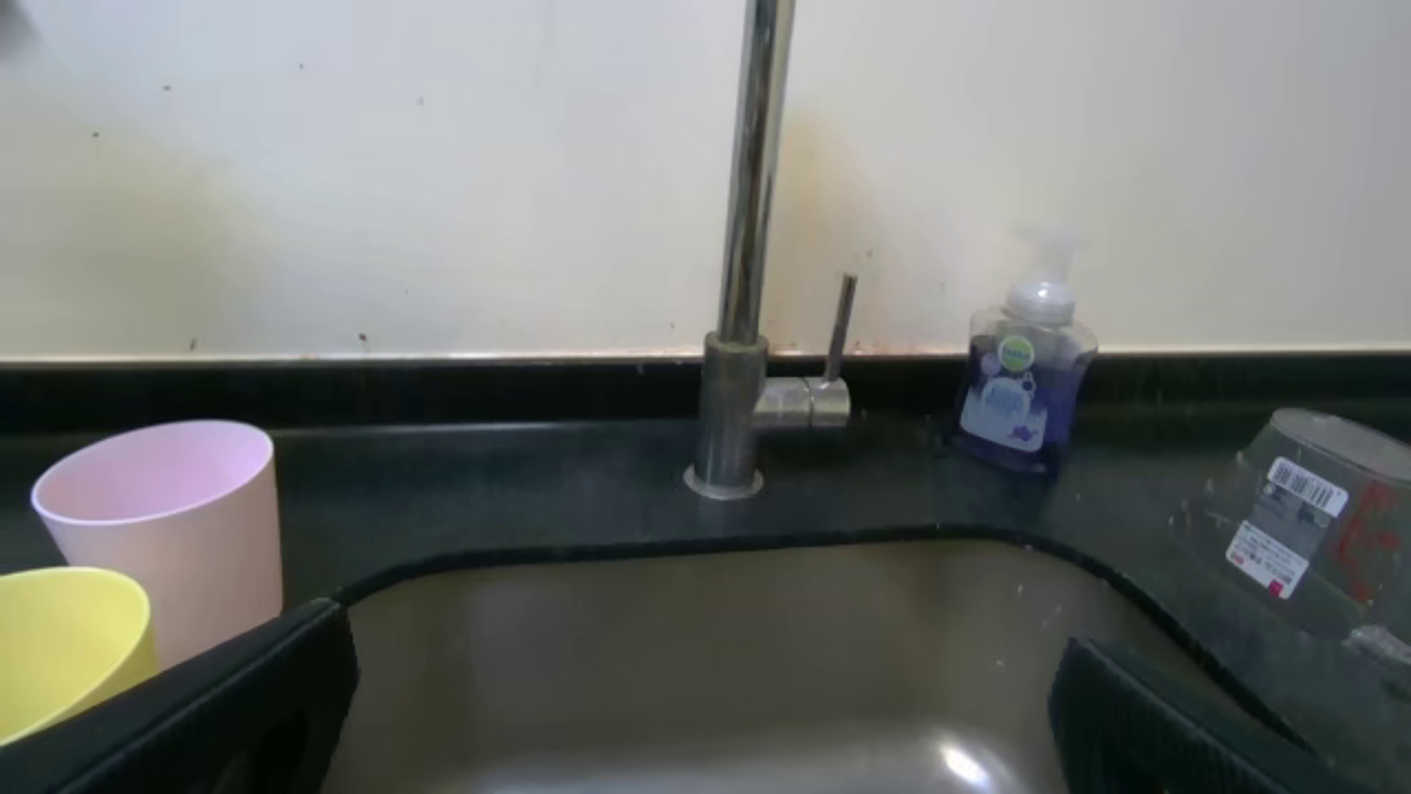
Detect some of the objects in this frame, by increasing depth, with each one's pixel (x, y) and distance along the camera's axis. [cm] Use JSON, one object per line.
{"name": "pink cup", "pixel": [188, 510], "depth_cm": 25.5}
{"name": "clear plastic container", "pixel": [1310, 519], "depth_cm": 35.7}
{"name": "metal faucet", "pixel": [737, 400], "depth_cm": 41.7}
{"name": "stainless steel sink", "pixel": [902, 667], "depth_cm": 43.6}
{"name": "clear plastic container", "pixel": [1028, 360], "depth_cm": 47.3}

